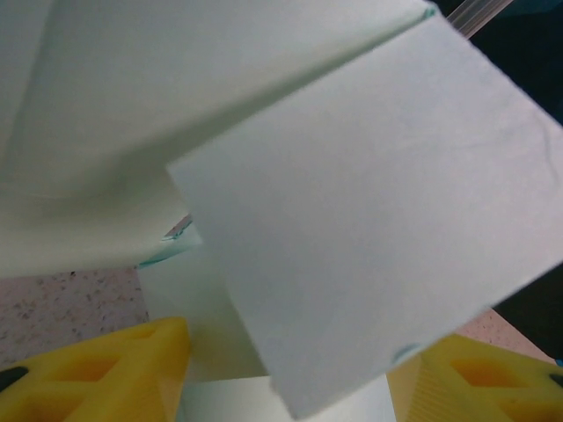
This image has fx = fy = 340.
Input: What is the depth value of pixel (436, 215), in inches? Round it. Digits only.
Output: 2
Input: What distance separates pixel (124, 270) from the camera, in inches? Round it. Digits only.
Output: 7
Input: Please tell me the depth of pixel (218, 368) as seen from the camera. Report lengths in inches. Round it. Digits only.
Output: 4
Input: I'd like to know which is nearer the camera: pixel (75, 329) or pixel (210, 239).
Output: pixel (210, 239)
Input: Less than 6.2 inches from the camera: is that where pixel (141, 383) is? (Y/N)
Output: Y.
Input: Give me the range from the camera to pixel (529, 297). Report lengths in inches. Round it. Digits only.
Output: 6
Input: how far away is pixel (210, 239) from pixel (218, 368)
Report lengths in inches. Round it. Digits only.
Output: 2
